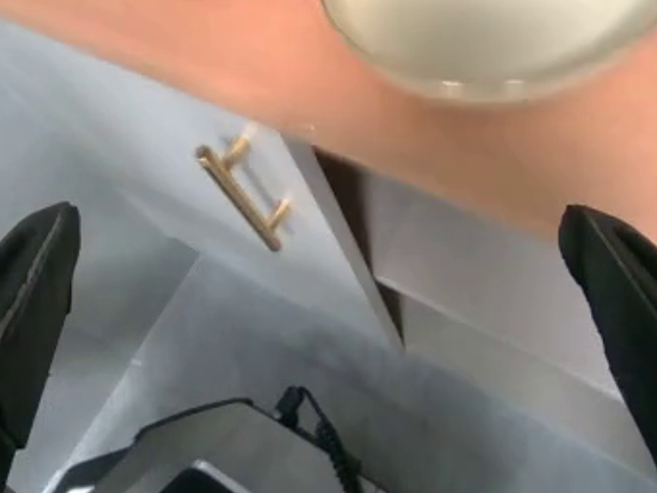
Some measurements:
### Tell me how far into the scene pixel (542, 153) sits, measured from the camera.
27.3 cm.

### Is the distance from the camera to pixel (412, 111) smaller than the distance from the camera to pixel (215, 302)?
yes

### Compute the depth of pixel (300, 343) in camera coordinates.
I'd estimate 104.2 cm.

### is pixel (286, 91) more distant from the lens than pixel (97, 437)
no

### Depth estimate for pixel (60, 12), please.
The depth is 37.9 cm.

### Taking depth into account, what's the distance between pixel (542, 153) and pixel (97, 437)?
~106.9 cm

